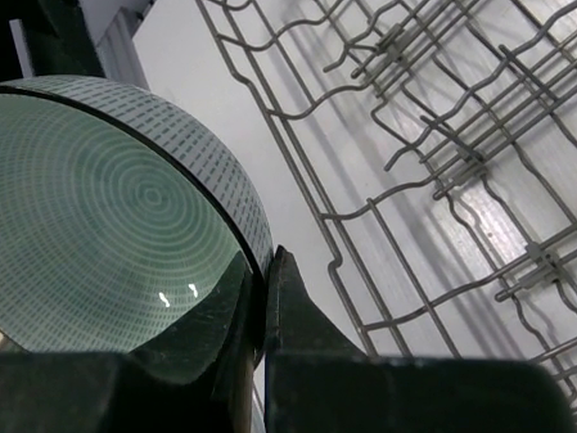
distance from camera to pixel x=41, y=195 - 16.4 cm.
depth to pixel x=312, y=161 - 46.9 cm.
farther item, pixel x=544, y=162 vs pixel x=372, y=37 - Pixel x=372, y=37.
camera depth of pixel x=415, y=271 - 39.2 cm.
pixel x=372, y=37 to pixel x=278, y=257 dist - 34.0 cm.
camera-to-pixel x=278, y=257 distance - 13.4 cm.
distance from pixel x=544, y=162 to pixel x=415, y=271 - 12.1 cm.
